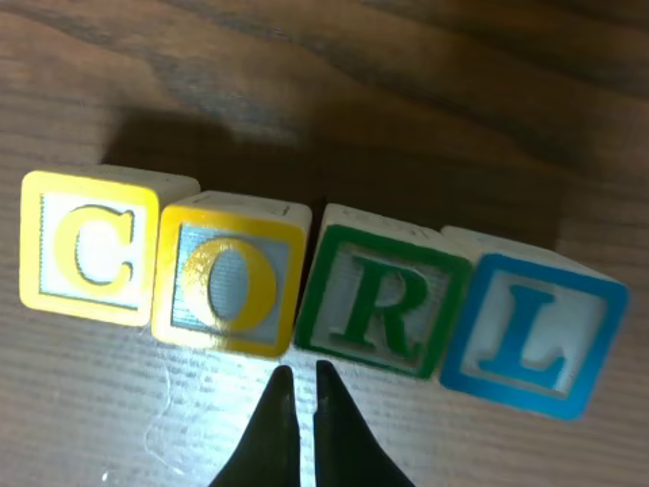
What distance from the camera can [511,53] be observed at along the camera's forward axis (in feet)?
0.354

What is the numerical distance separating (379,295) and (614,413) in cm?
8.7

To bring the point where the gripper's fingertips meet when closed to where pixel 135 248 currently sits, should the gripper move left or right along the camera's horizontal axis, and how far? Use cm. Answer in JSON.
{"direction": "left", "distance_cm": 3.1}

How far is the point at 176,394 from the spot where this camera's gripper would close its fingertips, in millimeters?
50

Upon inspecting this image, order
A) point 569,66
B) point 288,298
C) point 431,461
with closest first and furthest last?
point 288,298, point 569,66, point 431,461

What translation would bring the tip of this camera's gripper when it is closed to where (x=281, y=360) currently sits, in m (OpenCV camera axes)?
(-0.005, -0.001, 0.030)

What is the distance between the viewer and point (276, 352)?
0.091 m

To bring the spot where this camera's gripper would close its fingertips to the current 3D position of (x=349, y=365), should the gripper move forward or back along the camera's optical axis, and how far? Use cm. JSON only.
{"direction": "forward", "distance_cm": 3.0}

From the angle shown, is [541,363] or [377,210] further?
[377,210]

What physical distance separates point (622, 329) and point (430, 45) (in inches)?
3.52

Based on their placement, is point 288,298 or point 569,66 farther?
point 569,66

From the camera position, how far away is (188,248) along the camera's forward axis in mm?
87

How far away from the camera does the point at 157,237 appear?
0.087 m

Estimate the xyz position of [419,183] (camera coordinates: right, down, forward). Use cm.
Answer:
(2.4, -1.5, 11.4)

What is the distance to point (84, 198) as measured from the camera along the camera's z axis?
0.085 metres

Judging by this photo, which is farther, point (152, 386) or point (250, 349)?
point (152, 386)

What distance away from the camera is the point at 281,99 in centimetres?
11.0

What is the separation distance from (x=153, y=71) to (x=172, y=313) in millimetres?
63

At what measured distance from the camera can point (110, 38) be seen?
108 millimetres

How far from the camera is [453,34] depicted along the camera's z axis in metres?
0.107

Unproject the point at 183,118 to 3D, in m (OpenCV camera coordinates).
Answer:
(-0.037, -0.033, 0.111)

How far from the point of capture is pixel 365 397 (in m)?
0.126

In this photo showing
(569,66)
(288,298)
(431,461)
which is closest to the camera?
(288,298)

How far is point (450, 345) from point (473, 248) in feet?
0.071

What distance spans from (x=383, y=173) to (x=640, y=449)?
0.106m

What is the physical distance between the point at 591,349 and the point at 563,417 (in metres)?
0.015

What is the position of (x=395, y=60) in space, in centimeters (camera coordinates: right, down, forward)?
(1.7, -4.5, 10.8)
